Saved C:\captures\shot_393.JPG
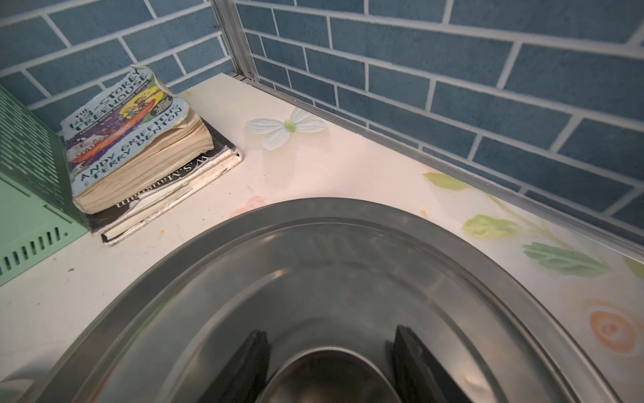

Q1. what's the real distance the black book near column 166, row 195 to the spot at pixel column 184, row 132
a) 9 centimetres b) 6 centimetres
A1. b

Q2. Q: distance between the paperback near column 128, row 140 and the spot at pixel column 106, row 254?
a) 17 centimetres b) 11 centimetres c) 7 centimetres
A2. b

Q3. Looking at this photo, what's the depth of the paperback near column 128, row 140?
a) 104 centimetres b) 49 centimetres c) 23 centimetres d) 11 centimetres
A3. c

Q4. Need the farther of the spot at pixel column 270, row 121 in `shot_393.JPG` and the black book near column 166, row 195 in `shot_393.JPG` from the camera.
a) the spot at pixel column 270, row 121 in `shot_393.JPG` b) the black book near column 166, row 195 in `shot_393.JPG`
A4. a

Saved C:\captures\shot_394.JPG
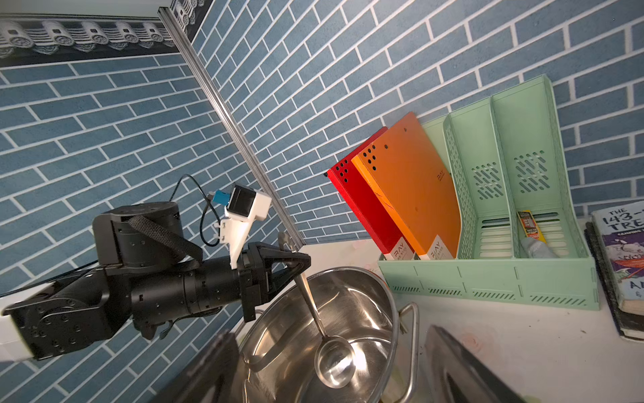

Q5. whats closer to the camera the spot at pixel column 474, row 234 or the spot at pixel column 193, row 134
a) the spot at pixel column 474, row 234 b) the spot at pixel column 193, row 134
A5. a

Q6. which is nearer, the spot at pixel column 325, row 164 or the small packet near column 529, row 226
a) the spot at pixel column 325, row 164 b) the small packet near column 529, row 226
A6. b

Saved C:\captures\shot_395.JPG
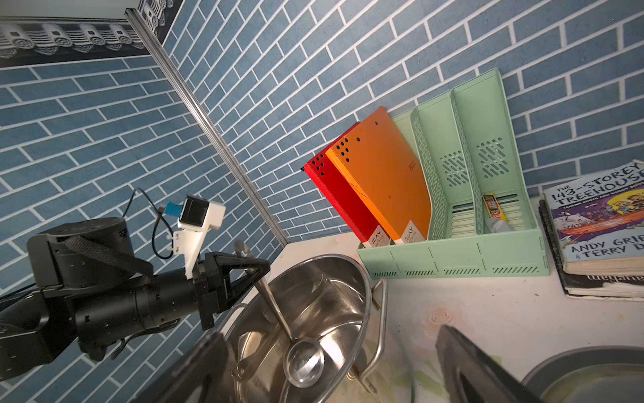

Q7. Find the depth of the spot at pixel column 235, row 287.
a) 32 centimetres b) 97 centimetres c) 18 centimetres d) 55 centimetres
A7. a

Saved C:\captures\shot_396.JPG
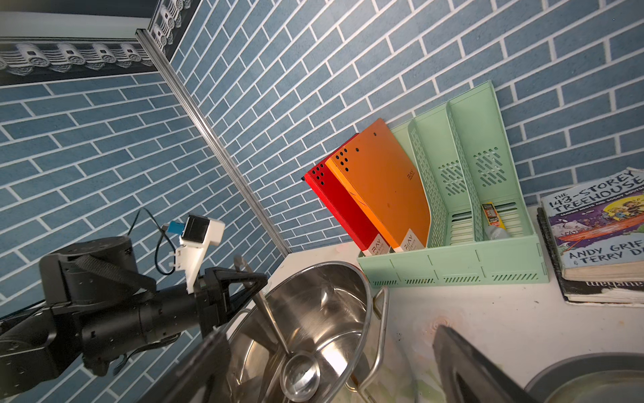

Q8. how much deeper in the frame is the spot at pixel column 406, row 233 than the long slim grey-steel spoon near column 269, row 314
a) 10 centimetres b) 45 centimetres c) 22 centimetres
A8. a

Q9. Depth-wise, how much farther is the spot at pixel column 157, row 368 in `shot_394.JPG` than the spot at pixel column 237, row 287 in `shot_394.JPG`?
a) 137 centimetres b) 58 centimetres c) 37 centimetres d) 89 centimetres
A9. c

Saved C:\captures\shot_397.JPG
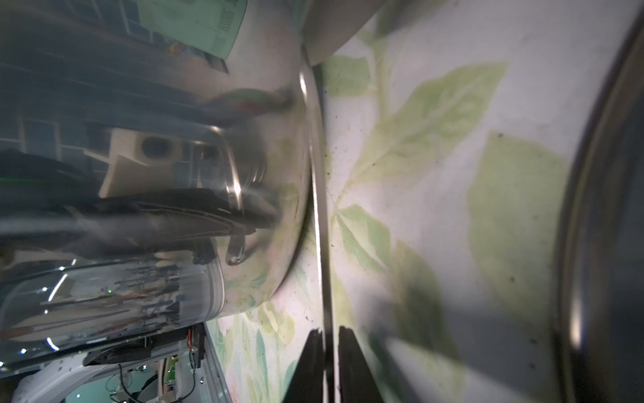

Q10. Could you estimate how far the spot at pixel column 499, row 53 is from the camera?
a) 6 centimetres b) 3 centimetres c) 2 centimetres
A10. a

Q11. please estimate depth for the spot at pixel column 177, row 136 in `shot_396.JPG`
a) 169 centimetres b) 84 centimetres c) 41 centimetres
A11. b

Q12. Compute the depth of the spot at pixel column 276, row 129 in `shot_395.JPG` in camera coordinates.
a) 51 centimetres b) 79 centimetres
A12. b

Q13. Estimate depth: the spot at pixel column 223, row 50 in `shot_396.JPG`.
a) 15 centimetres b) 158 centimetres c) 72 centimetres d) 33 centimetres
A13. c

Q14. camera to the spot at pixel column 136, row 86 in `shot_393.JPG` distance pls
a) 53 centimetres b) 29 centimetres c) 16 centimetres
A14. b

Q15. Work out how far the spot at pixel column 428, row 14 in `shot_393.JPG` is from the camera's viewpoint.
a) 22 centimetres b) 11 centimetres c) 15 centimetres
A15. a

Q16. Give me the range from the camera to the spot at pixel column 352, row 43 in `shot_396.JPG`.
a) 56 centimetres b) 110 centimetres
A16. a

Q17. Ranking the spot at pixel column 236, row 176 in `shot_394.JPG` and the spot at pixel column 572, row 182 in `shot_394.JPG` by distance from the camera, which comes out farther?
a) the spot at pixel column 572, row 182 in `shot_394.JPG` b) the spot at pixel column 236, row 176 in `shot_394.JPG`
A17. b

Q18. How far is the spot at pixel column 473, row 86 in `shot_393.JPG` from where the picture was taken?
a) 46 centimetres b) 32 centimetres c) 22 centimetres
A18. c

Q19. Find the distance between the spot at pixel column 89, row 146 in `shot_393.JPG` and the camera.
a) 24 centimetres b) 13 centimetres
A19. a

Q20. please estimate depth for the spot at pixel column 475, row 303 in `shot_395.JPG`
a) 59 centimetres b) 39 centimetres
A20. b

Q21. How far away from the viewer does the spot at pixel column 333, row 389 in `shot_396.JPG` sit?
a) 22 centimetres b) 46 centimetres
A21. a

